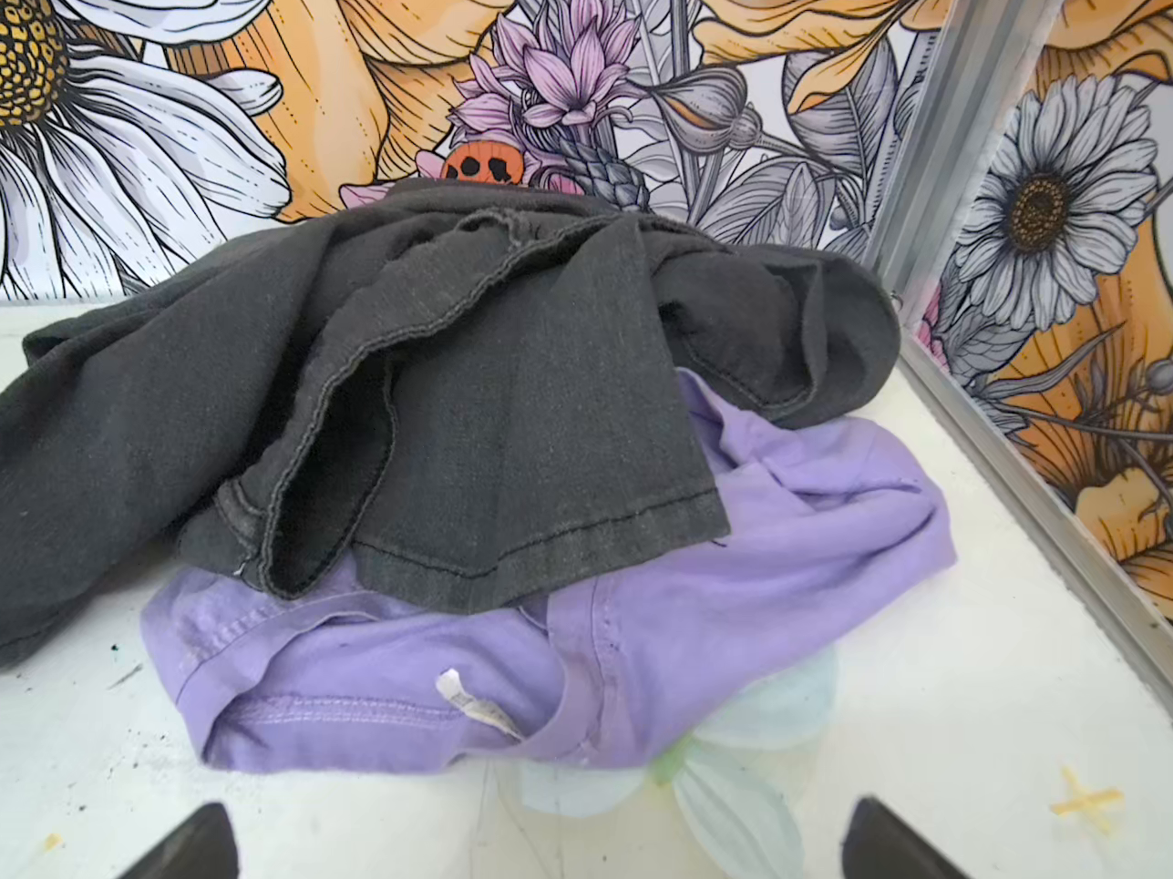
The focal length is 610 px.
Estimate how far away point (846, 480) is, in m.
0.233
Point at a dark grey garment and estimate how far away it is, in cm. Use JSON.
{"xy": [418, 357], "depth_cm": 23.6}
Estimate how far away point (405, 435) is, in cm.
23.6
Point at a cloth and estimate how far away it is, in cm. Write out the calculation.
Pixel: (606, 665)
Opposite edges: (199, 752), (920, 468)
Size in the image = √((920 - 199)² + (752 - 468)²) = 775 px
Actual size ≈ 26.9 cm
Depth = focal length · actual size / size in the image = 610 · 26.9 / 775 = 21.2 cm
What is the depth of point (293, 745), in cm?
19.6
